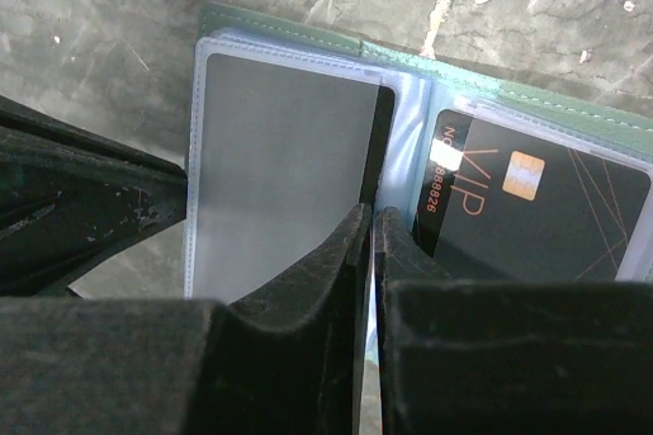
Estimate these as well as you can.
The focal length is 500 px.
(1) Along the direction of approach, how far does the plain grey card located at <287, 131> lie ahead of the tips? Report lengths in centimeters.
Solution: 1.8 cm.
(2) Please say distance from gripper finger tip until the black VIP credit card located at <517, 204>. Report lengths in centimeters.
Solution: 4.1 cm.
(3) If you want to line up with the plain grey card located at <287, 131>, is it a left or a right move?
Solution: Left.
